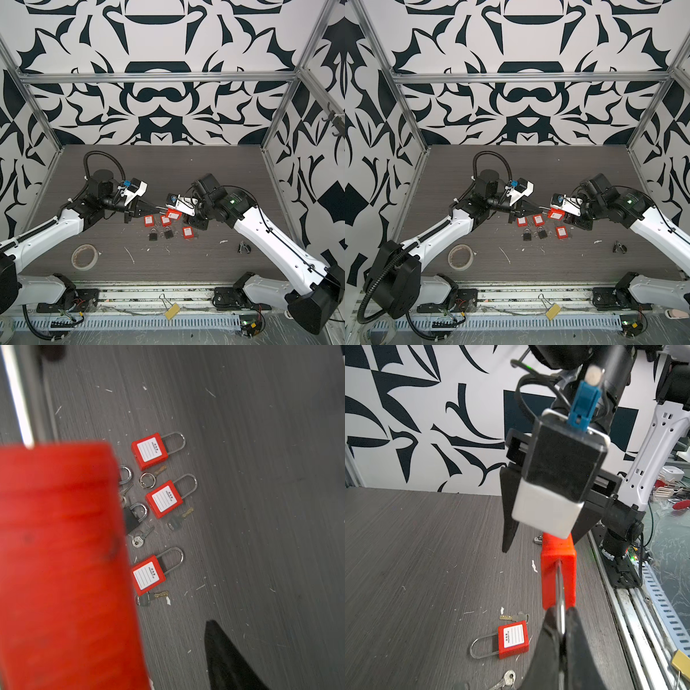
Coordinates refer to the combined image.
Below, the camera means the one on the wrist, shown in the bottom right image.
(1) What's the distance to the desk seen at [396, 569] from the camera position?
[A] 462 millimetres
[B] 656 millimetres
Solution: A
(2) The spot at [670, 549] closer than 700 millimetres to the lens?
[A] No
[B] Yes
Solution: B
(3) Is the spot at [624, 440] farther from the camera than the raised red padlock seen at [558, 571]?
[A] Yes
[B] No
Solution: A
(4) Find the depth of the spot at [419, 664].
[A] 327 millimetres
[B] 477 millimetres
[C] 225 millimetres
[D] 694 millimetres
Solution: A
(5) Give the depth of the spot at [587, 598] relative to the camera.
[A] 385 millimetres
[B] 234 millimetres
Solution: A
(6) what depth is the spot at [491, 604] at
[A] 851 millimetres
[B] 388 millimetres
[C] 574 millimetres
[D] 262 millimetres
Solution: B
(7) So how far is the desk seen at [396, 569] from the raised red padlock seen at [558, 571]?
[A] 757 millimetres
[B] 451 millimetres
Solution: B
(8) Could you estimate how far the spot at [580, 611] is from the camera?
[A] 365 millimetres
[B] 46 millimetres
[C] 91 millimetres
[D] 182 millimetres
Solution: A
